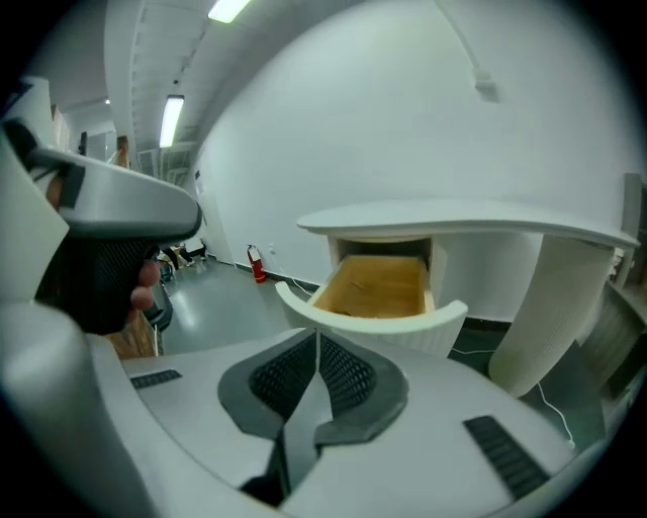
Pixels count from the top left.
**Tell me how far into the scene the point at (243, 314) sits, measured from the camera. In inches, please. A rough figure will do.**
Approximately 50 in.

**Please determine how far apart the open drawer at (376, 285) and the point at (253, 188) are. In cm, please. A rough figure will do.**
Approximately 147 cm.

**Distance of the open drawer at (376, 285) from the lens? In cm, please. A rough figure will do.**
Approximately 45 cm.

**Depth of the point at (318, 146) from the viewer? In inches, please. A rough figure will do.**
Approximately 34 in.

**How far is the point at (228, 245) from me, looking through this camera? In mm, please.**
Approximately 2229 mm.

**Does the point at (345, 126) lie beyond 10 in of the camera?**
Yep.

